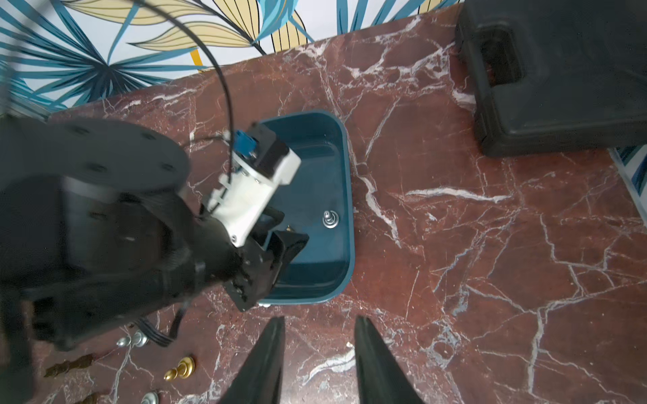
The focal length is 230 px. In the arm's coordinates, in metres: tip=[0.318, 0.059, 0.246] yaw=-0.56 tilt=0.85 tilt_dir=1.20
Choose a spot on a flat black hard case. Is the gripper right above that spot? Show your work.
Flat black hard case: at (560, 76)
Where the gripper would land: (355, 303)
Error right in the image ≈ 0.258 m
Error up in the image ≈ 0.236 m
Image right, in the arm's axes = (cos(yaw), sin(yaw)) = (cos(-0.56), sin(-0.56)) = (0.847, -0.531)
Image up, in the arm's axes = (-sin(yaw), cos(yaw)) = (0.531, 0.847)
Move = error right × image right + error up × image up = 0.258 × (0.847, -0.531) + 0.236 × (0.531, 0.847) = (0.344, 0.063) m
Goal = tip + move = (0.318, 0.059) + (0.344, 0.063) = (0.662, 0.122) m
Length of the move = √(0.344² + 0.063²) = 0.350 m
Lined up (within 0.02 m)? 0.350 ≥ 0.02, so no
